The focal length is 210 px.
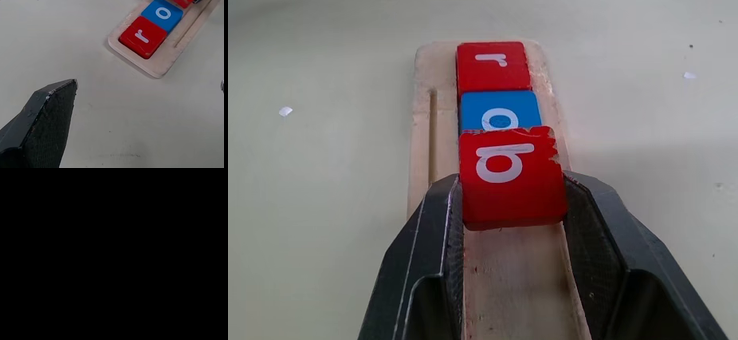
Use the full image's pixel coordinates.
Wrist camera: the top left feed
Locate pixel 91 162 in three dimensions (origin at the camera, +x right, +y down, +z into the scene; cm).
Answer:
(-1.4, 5.4, 15.1)

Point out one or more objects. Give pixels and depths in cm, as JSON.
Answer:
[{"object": "tray", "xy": [184, 38], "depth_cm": 18.5}]

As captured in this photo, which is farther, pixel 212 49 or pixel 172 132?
pixel 212 49

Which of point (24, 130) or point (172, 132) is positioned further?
point (172, 132)

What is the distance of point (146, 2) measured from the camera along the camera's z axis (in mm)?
202

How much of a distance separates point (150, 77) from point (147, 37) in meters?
0.04

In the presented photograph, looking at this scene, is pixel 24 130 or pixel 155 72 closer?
pixel 24 130

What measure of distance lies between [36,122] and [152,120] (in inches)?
4.35

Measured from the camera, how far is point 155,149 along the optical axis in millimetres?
153

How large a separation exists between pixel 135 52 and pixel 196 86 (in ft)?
0.19

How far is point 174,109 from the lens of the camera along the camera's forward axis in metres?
0.16

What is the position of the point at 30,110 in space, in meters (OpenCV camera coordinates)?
(-0.026, 0.008, 0.070)

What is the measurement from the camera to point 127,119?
0.16 metres

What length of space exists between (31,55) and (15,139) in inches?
5.24

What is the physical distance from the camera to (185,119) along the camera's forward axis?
0.528 ft

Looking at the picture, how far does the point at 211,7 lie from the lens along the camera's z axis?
0.663 ft

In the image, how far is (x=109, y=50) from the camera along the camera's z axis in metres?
0.18

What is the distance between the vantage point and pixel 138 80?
0.17 metres
